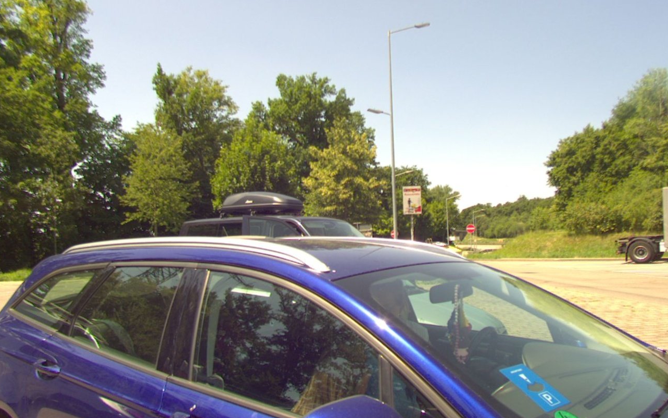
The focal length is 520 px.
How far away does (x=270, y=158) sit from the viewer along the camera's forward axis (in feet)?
117

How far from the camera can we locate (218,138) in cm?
4881

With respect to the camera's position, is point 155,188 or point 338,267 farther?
point 155,188

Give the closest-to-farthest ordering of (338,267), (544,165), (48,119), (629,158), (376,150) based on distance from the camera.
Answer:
1. (338,267)
2. (376,150)
3. (48,119)
4. (629,158)
5. (544,165)

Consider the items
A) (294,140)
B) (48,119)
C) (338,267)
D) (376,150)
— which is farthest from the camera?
(294,140)

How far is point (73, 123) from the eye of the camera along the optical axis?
1424 inches

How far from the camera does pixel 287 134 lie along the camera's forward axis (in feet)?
240

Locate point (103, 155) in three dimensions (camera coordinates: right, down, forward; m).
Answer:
(-17.40, -3.90, 38.87)

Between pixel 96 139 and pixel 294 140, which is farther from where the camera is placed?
pixel 294 140

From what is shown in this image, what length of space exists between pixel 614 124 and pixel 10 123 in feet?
188

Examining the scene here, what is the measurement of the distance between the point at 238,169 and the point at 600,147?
1325 inches

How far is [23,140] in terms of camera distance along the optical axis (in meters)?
26.8

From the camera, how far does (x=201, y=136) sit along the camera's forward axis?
5043 cm

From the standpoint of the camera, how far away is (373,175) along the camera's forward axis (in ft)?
81.6

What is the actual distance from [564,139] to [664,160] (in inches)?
567

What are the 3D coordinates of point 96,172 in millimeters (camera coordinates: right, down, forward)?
(-17488, -2586, 37671)

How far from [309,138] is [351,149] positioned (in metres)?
47.8

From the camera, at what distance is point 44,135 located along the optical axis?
29.2 m

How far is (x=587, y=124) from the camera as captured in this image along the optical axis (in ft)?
162

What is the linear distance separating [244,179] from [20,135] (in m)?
13.2

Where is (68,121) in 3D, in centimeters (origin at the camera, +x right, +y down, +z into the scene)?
(-1783, -568, 3456)

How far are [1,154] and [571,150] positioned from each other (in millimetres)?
44241

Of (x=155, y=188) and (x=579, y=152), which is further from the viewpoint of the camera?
(x=579, y=152)
